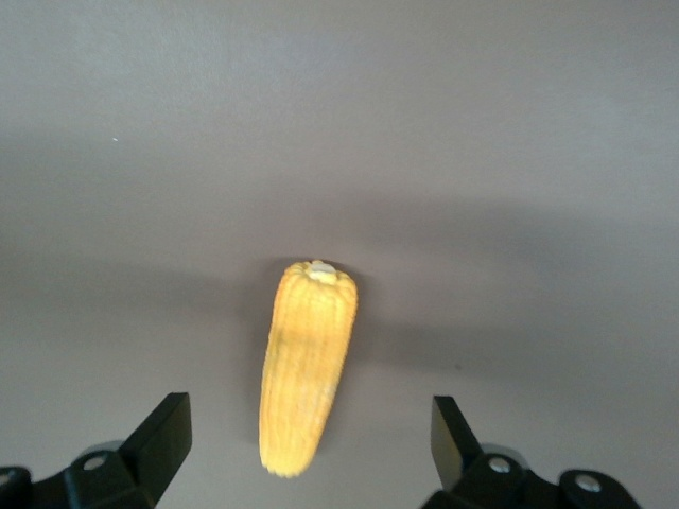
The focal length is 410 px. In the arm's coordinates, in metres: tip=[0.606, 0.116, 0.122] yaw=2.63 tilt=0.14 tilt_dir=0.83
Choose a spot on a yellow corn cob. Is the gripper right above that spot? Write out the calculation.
Yellow corn cob: at (306, 366)
Going straight down, the gripper lands at: (326, 324)
Error right in the picture ≈ -0.013 m
Error up in the picture ≈ -0.028 m
Picture right, in the arm's axes = (cos(yaw), sin(yaw)) = (cos(2.63), sin(2.63)) = (-0.872, 0.490)
Picture up, in the arm's axes = (-sin(yaw), cos(yaw)) = (-0.490, -0.872)
Move = error right × picture right + error up × picture up = -0.013 × (-0.872, 0.490) + (-0.028) × (-0.490, -0.872) = (0.025, 0.018) m
Target = tip + move = (0.606, 0.116) + (0.025, 0.018) = (0.631, 0.134) m
Length of the move = √(0.025² + 0.018²) = 0.031 m
Lined up (within 0.02 m)? 0.031 ≥ 0.02, so no
